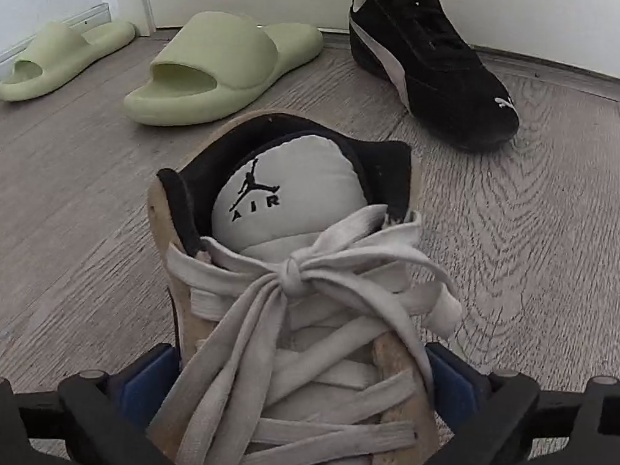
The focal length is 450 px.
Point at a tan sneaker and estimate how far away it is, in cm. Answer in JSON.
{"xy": [288, 230], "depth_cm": 15.2}
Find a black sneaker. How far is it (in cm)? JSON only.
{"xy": [403, 37], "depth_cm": 36.1}
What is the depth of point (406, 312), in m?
0.112
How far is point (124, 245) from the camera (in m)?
0.287
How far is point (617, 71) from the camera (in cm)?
39.7
